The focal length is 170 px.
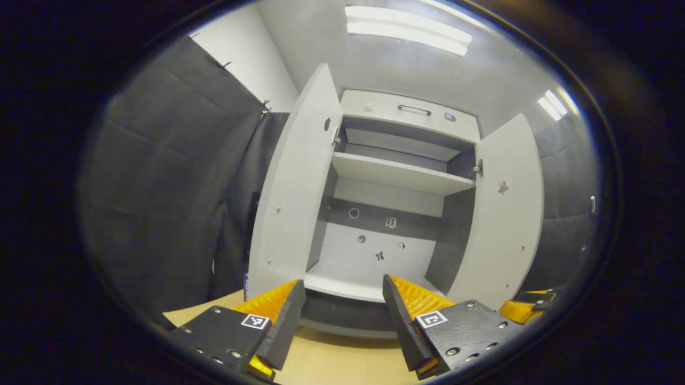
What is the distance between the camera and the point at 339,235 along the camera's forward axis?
1.419 ft

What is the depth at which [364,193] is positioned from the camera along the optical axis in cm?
44.6

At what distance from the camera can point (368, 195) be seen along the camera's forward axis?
444mm

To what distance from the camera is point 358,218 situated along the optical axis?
43.3cm

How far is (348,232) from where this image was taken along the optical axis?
1.412ft

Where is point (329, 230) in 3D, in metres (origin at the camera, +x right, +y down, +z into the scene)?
(-0.033, 0.105, 0.439)

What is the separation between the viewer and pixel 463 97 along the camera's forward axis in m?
0.749

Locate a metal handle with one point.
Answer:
[413,109]

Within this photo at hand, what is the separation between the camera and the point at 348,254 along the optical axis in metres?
0.415

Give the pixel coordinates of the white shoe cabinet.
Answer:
(398,174)

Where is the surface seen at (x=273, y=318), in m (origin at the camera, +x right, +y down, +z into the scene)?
(-0.044, 0.091, 0.076)

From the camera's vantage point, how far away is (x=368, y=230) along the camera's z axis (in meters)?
0.424
